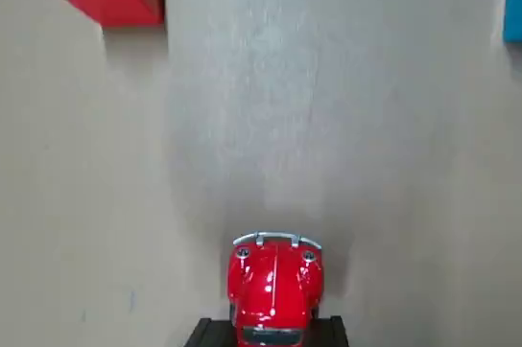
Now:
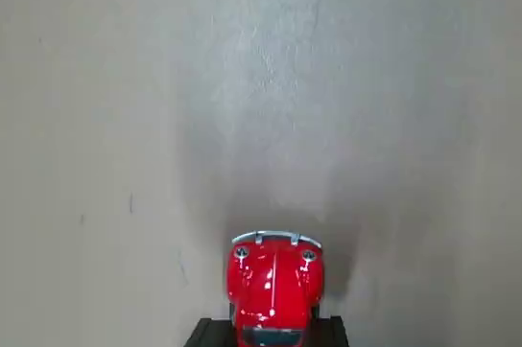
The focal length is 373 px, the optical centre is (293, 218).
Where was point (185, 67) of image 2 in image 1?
[184, 171]
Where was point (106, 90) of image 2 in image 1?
[108, 192]
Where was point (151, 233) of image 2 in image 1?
[151, 325]
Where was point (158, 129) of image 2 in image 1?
[158, 228]
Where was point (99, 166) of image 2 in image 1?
[100, 263]
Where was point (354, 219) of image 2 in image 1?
[346, 309]
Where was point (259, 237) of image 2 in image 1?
moved
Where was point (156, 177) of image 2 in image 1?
[157, 273]
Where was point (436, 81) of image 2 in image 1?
[419, 183]
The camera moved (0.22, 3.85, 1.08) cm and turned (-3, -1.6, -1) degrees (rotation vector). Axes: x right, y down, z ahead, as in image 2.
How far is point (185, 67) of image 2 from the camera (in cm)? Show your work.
Same point in image 1: (184, 171)
Lens distortion: small
Corrected for the turn = (184, 171) rotated by (3, 1.6, 1) degrees = (195, 150)
Shift in y = 150 − 67 = 83 px
Pixels from centre = 150 − 218 = -68 px
Depth = (focal length × move down − pixels from centre × move ahead) / shift = (373 × 3.85 − (-68) × 1.08) / 83 = (1436.05 − (-73.44)) / 83 = 1509.49 / 83 = 18.2 cm
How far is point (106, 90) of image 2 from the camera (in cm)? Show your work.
Same point in image 1: (108, 192)
Lens distortion: small
Corrected for the turn = (108, 192) rotated by (3, 1.6, 1) degrees = (121, 170)
Shift in y = 170 − 90 = 80 px
Pixels from centre = 170 − 218 = -48 px
Depth = (focal length × move down − pixels from centre × move ahead) / shift = (373 × 3.85 − (-48) × 1.08) / 80 = (1436.05 − (-51.84)) / 80 = 1487.89 / 80 = 18.6 cm
